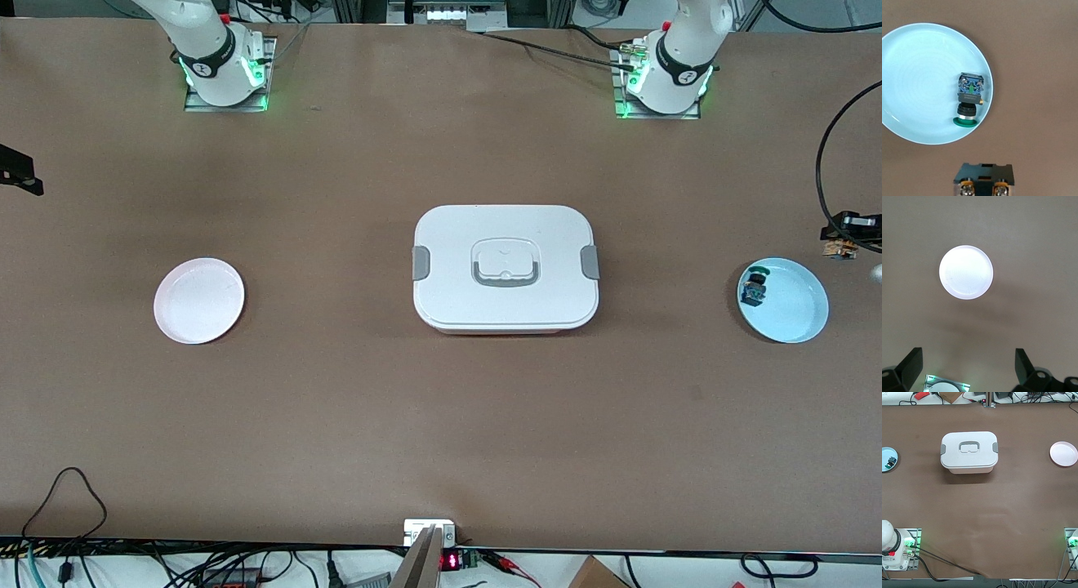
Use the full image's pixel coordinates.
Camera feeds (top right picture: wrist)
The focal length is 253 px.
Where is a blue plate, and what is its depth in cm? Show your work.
Pixel: (909, 86)
Opposite edges: (928, 23), (928, 144)
Apparent span = 144 − 23 = 121 px
Real span ≈ 18.3 cm
Distance from the camera = focal length × real span ÷ apparent span = 253 × 18.3 ÷ 121 = 38.3 cm
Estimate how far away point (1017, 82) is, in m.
0.404
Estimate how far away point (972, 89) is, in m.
0.369
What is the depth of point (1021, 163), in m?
0.466
